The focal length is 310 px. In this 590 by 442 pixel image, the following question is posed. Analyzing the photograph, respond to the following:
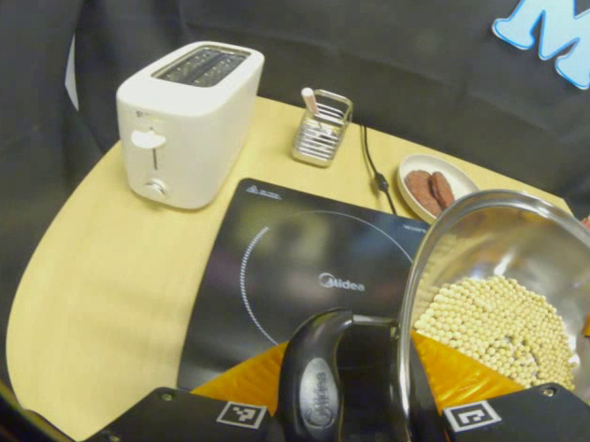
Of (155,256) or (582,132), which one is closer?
(155,256)

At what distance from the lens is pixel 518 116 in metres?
0.471

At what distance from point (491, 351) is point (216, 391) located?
190 millimetres

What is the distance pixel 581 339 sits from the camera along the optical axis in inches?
6.70

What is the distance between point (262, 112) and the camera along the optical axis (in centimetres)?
52.9

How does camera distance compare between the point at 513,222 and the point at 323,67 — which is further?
the point at 323,67

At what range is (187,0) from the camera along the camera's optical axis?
1.182ft

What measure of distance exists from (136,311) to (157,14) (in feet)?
1.784

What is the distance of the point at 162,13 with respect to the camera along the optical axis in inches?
15.03

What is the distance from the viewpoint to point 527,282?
0.213m

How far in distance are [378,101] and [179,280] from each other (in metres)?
0.488

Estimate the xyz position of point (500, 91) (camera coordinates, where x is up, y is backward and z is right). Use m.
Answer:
(0.291, -0.435, 0.400)

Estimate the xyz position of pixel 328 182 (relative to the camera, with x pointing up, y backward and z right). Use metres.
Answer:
(0.066, -0.446, 0.050)

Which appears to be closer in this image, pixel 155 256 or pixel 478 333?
pixel 478 333

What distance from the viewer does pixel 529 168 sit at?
0.585 metres

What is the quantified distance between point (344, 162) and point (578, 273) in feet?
1.305

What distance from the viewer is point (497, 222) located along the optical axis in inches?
7.78

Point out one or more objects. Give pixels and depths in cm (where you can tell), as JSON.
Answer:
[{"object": "induction cooktop", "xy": [294, 270]}, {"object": "white toaster", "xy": [188, 125]}, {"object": "steel pot", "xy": [524, 298], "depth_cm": 20.4}]
